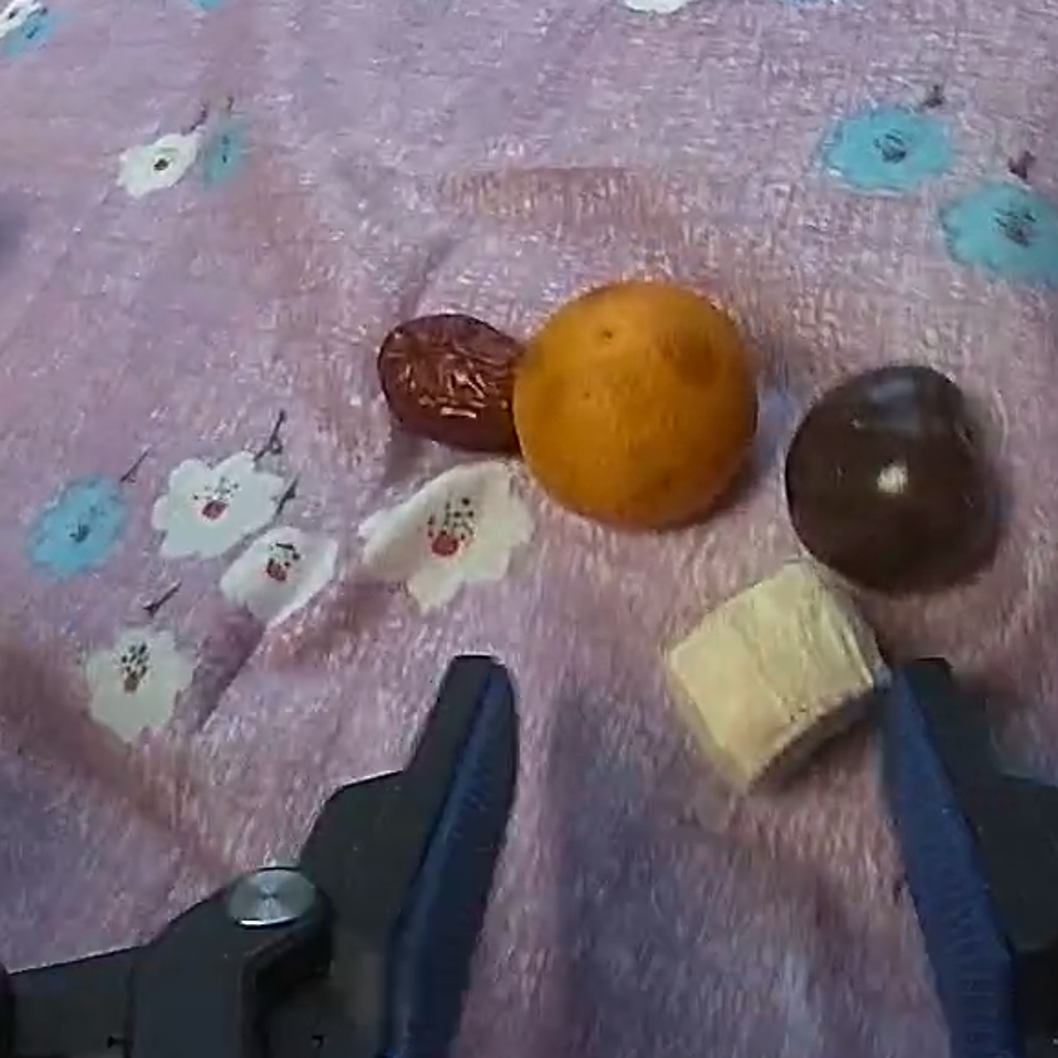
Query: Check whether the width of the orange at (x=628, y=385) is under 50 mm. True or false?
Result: True
